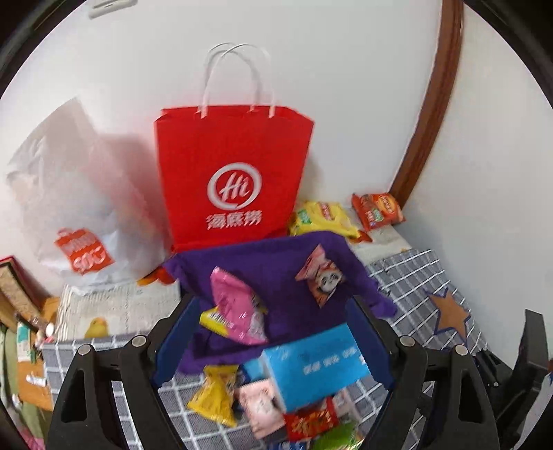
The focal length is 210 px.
I'm checking: the blue box at pixel [314, 363] further than 20 in from the camera? (Y/N) N.
the depth at the surface at [269, 250]? 16.6 in.
Estimate depth: the pink packet at pixel [238, 308]. 10.7 in.
Compute the depth of the red bag at pixel [232, 180] in camera coordinates. 12.4 in.
Of the panda packet at pixel [323, 276] and the surface at [381, 141], which has the smaller depth? The panda packet at pixel [323, 276].
Of the surface at [334, 81] and the surface at [450, 253], which is a longer way from the camera? The surface at [450, 253].
How far is it from the panda packet at pixel [323, 276] over to the blue box at pixel [314, 363]? 6.4 in.
I want the one farther from the camera, the surface at [284, 82] or the surface at [204, 64]. The surface at [284, 82].
